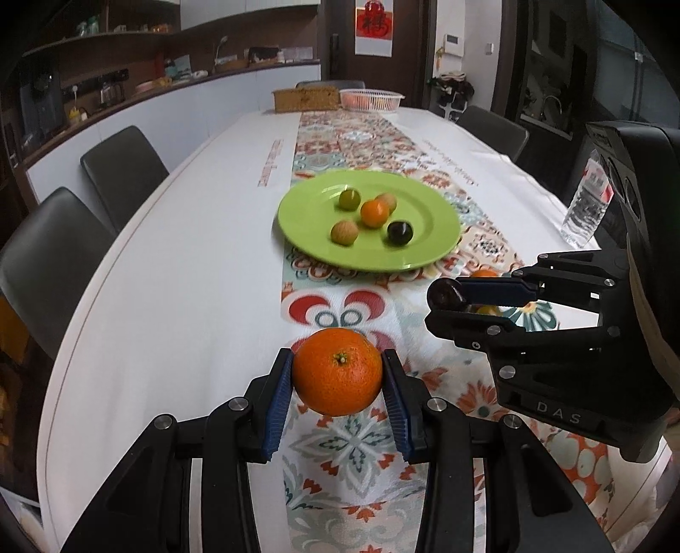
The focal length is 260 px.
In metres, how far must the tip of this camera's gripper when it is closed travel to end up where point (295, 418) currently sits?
0.070

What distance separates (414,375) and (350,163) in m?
0.400

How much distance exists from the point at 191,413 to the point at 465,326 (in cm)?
19.6

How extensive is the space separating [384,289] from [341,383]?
6.09 inches

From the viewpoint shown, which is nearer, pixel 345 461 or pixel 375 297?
pixel 345 461

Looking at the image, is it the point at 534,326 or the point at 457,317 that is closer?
the point at 457,317

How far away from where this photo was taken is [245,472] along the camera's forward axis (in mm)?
53

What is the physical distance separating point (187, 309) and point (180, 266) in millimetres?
73

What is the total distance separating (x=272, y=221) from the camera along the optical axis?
317 mm

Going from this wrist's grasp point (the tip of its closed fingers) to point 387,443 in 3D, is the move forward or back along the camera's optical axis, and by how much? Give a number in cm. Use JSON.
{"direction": "forward", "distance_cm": 2.1}

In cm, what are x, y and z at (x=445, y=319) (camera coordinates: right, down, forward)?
(6.0, 1.7, 13.6)

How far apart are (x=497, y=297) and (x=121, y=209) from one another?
1.046 m

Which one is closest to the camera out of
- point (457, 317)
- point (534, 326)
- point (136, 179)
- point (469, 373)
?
point (457, 317)

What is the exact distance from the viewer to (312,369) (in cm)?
10.0

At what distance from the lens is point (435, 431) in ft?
0.214

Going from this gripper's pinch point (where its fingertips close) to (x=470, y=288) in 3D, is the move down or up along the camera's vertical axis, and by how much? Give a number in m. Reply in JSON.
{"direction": "up", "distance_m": 0.035}

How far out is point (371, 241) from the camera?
27.9 cm

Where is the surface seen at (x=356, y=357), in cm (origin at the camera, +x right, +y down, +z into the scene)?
(0.8, 2.7, 10.1)

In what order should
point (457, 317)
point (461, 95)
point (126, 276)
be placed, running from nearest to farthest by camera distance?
point (457, 317), point (126, 276), point (461, 95)

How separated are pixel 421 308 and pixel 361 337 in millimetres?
132

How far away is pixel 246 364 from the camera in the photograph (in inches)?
7.49

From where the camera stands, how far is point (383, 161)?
0.460 m

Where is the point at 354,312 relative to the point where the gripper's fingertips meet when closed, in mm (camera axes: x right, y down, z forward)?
(15, -14, 93)

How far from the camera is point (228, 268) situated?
262 mm

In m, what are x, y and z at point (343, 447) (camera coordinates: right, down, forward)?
(0.004, 0.104, 0.150)

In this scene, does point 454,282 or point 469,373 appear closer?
point 454,282

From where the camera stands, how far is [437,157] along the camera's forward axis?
1.629ft
